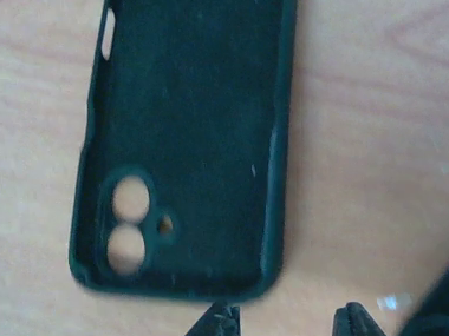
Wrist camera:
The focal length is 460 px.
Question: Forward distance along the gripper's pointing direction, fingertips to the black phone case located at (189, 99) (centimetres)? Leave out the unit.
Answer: 9.0

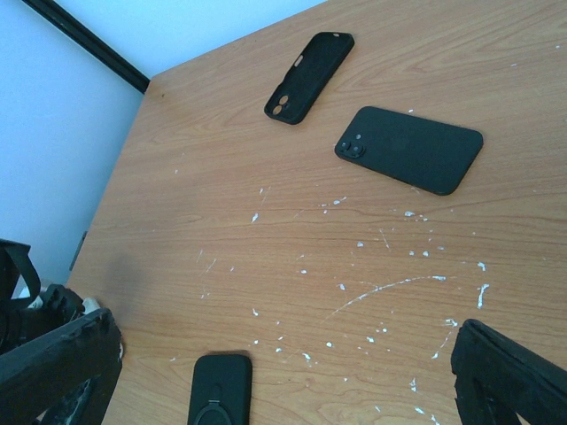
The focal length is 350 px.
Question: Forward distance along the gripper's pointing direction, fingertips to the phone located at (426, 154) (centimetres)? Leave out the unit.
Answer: 26.3

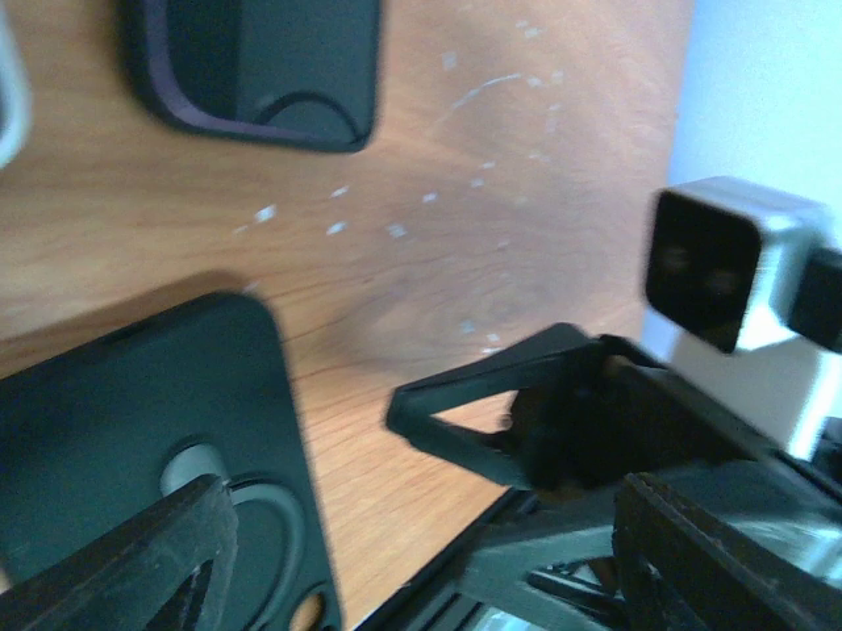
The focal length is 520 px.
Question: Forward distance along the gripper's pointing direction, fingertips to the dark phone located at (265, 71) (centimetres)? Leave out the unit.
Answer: 6.4

